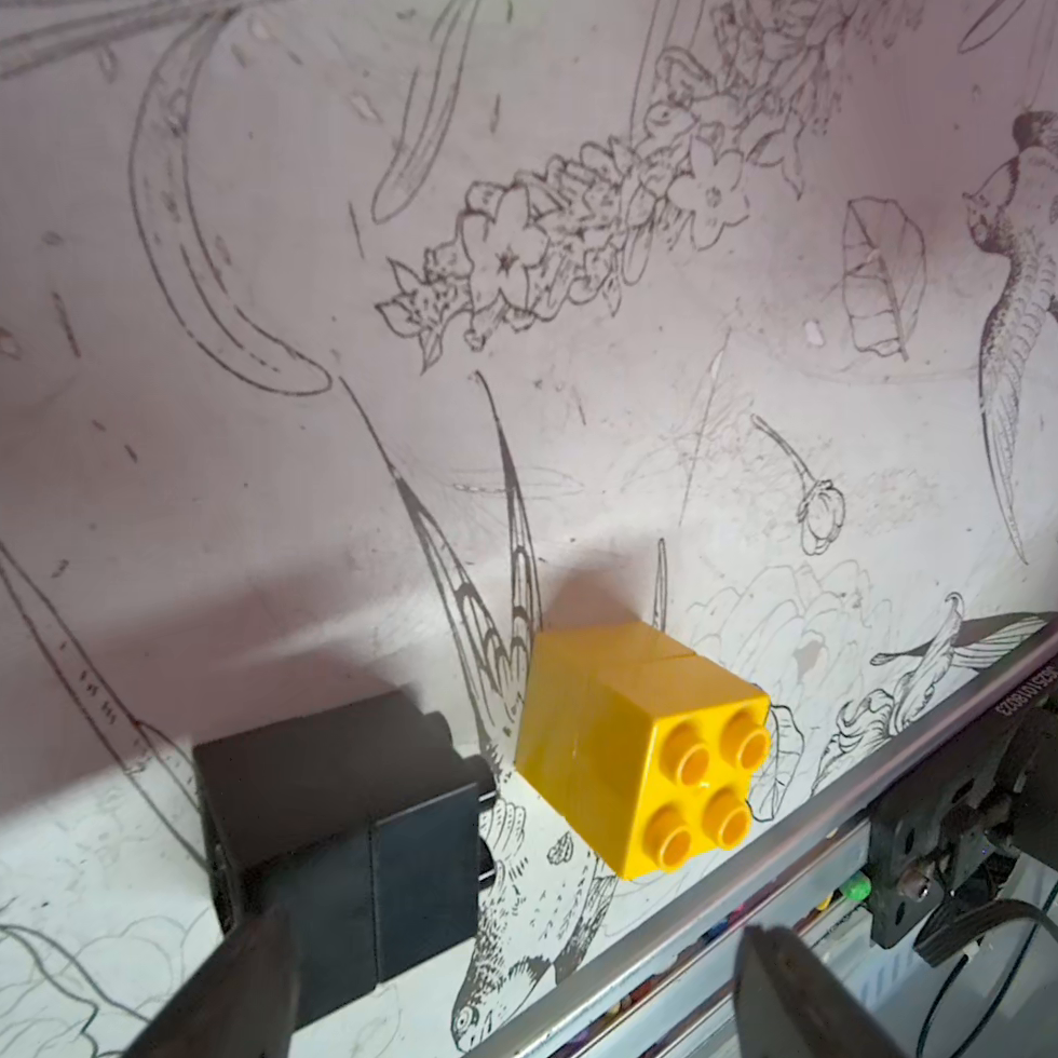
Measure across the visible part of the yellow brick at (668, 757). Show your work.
True span ≈ 4.9 cm
Edges: (520, 728), (752, 774)
Span in pixels = √((752 − 520)² + (774 − 728)²) = 237 px
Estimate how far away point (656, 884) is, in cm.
21.0
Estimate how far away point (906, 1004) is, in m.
0.34
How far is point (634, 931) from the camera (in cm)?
21.2
